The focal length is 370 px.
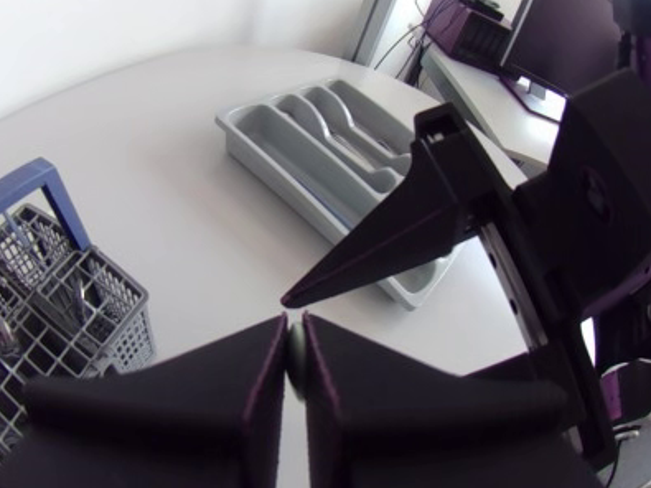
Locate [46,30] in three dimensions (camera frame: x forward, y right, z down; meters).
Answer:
(0.403, -0.442, -0.344)

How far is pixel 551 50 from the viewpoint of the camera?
91.0cm

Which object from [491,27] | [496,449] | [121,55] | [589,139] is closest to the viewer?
[496,449]

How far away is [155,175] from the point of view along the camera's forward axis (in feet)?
1.480

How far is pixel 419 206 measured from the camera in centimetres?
13.0

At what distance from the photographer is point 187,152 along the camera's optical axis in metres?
0.493

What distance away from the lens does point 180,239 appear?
40.8 centimetres

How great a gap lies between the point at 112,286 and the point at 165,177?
0.259m

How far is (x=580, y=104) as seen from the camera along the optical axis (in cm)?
7.4

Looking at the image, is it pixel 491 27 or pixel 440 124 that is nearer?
pixel 440 124

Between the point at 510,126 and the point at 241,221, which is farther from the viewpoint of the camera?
the point at 510,126

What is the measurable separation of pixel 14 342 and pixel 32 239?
0.089 meters

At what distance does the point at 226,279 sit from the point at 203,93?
0.374 m

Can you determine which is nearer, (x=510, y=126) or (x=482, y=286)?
(x=482, y=286)

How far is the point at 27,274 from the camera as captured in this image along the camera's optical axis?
0.680 feet

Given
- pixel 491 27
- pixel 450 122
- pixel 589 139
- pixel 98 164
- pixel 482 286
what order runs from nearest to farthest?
pixel 589 139 < pixel 450 122 < pixel 98 164 < pixel 482 286 < pixel 491 27

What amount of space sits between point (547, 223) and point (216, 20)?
32.72 inches

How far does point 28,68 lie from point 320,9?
828mm

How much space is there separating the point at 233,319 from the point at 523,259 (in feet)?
1.021

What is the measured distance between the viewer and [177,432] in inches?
1.47

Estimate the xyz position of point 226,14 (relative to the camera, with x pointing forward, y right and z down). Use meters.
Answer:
(0.711, -0.216, -0.522)

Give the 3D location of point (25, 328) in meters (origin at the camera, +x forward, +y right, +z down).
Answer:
(0.184, -0.196, 0.059)

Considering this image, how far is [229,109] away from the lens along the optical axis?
1.581 feet
